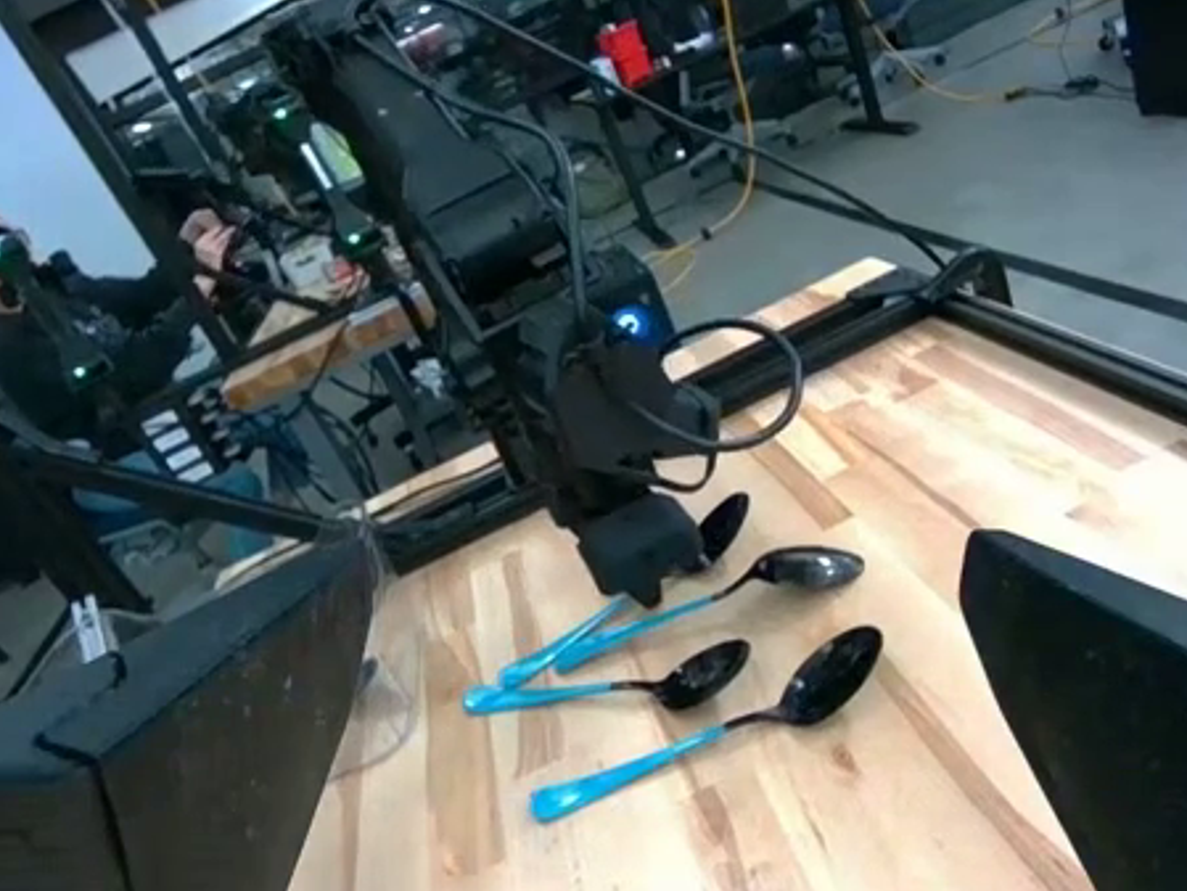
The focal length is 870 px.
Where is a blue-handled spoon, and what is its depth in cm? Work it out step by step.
Pixel: (826, 683)
Endpoints: (551, 821), (878, 653)
Apparent size = √((878 - 551)² + (821 - 653)²) = 368 px
True size ≈ 19.1 cm
Depth = focal length × true size / apparent size = 870 × 19.1 / 368 = 45.2 cm
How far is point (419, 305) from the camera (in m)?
1.694
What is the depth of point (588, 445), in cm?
41.5
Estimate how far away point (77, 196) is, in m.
2.468
